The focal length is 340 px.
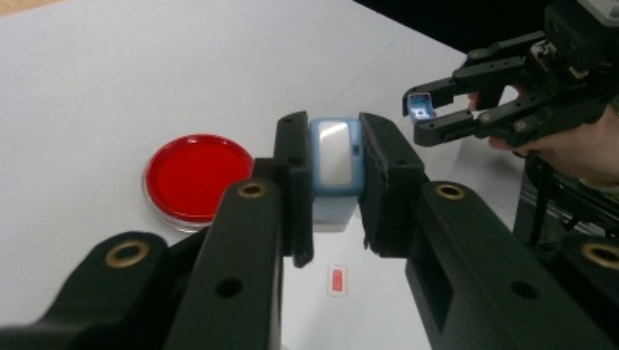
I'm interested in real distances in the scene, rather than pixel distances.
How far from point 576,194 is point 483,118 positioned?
2.140 ft

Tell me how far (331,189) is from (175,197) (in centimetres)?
15.4

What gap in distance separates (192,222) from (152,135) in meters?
0.094

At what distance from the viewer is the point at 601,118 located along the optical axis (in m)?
0.234

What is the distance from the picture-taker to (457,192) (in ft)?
0.262

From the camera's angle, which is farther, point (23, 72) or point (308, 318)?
point (23, 72)

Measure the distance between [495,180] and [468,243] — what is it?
30.2cm

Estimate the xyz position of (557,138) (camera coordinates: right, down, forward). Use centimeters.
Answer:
(17.8, -2.6, 23.9)

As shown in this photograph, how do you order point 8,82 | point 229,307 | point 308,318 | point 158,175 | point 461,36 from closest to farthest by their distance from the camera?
point 229,307, point 308,318, point 158,175, point 8,82, point 461,36

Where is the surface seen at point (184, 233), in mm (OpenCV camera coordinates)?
(-82, 38, 221)

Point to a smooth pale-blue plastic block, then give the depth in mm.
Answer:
(335, 161), 104 mm

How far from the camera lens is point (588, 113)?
8.70 inches

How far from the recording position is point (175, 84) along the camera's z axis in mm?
308

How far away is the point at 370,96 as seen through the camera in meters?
0.366

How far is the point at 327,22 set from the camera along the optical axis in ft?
1.479

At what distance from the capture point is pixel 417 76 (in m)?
0.413

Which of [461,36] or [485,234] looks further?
[461,36]

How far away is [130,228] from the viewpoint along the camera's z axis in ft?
0.703

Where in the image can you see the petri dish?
[198,180]
